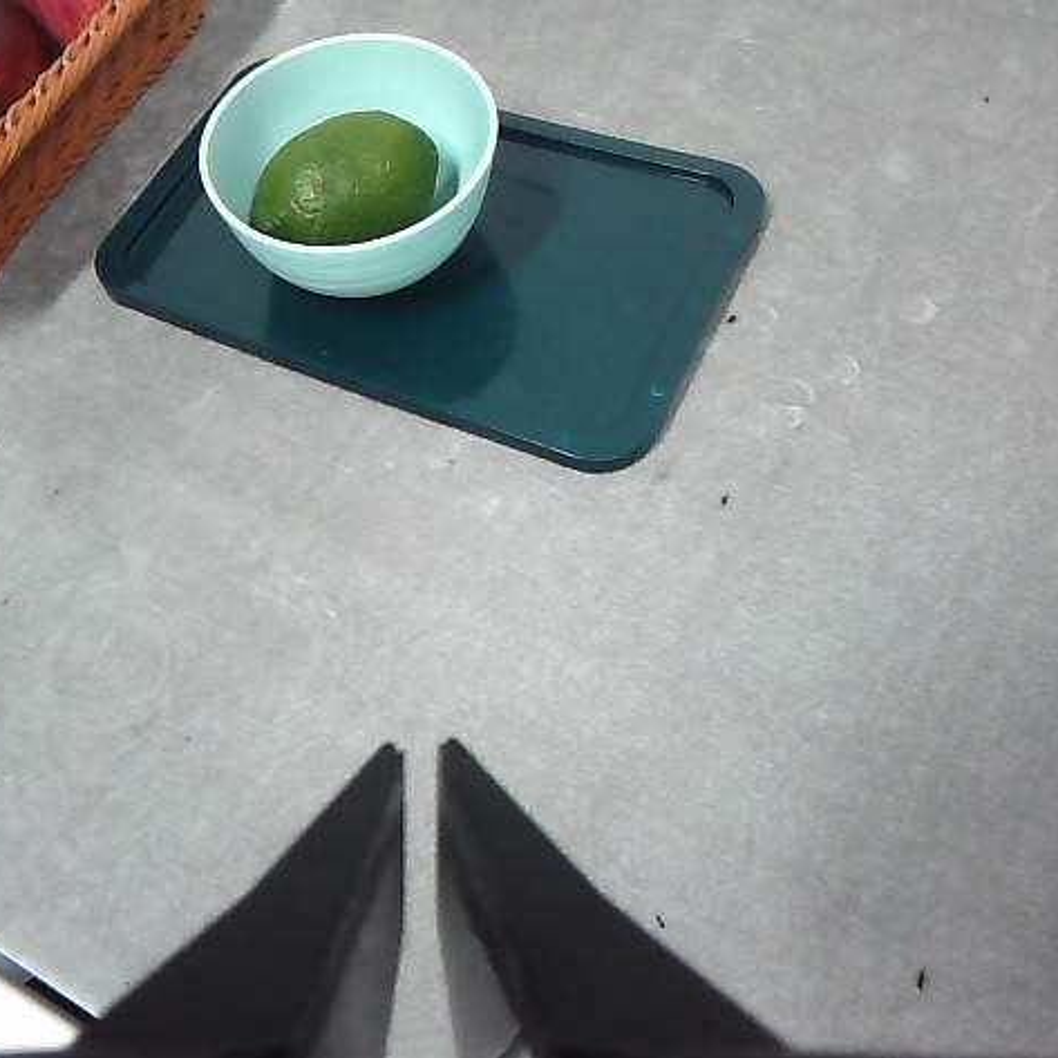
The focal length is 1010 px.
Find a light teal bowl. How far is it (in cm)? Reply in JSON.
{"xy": [414, 79], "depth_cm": 41.5}
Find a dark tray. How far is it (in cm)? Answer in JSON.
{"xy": [555, 336], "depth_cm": 41.2}
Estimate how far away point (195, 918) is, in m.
0.325
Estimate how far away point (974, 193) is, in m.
0.426
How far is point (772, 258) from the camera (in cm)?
42.2
